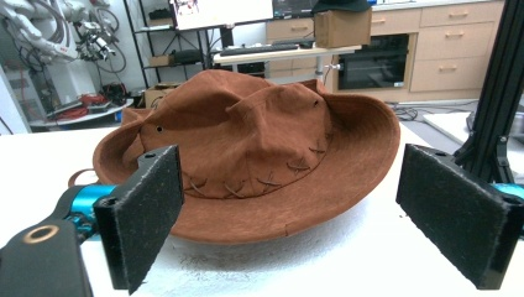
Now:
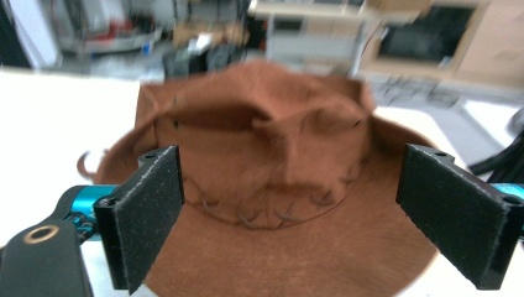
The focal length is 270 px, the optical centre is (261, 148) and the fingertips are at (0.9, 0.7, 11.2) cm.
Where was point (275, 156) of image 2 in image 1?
[249, 130]
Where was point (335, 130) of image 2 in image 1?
[298, 108]
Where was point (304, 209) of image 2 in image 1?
[283, 175]
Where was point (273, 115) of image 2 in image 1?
[241, 97]
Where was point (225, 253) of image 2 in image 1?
[218, 215]
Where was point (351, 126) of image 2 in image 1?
[312, 105]
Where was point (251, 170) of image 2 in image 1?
[230, 147]
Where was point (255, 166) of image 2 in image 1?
[233, 144]
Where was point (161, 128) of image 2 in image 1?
[146, 134]
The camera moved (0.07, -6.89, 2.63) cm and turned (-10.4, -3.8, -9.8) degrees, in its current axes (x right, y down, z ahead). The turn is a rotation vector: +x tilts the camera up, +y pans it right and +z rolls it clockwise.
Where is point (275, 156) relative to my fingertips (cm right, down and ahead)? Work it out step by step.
Match in image 1: (249, 130)
Lens distortion: small
Corrected for the turn = (249, 130) rotated by (10.4, 3.8, 9.8) degrees = (274, 80)
Shift in y = 80 − 156 = -76 px
Pixels from centre = 80 − 148 = -68 px
Depth = (focal length × move down − pixels from centre × move ahead) ÷ shift = (270 × (-6.89) − (-68) × 2.63) ÷ (-76) = (-1860.3 − (-178.84)) ÷ (-76) = -1681.46 ÷ (-76) = 22.1 cm
Right of the camera = (x − centre x) × depth ÷ focal length = (275 − 261) × 22.1 ÷ 270 = 1.1 cm
Down from the camera = (y − centre y) × depth ÷ focal length = (156 − 148) × 22.1 ÷ 270 = 0.7 cm
From the fingertips = (right, down, depth) − fingertips = (1.1, 0.7, 22.1) − (0.9, 0.7, 11.2) = (0.2, 0.0, 10.9) cm
Would closing now pinch that exact spot? no
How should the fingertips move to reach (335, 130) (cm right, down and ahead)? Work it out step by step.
Match in image 1: (298, 108)
Lens distortion: small
Corrected for the turn = (298, 108) rotated by (10.4, 3.8, 9.8) degrees = (329, 64)
Shift in y = 64 − 130 = -66 px
Pixels from centre = 64 − 148 = -84 px
Depth = (focal length × move down − pixels from centre × move ahead) ÷ shift = (270 × (-6.89) − (-84) × 2.63) ÷ (-66) = (-1860.3 − (-220.92)) ÷ (-66) = -1639.38 ÷ (-66) = 24.8 cm
Right of the camera = (x − centre x) × depth ÷ focal length = (335 − 261) × 24.8 ÷ 270 = 6.8 cm
Down from the camera = (y − centre y) × depth ÷ focal length = (130 − 148) × 24.8 ÷ 270 = -1.7 cm
From the fingertips = (right, down, depth) − fingertips = (6.8, -1.7, 24.8) − (0.9, 0.7, 11.2) = (5.9, -2.4, 13.6) cm
Would closing now pinch that exact spot? no
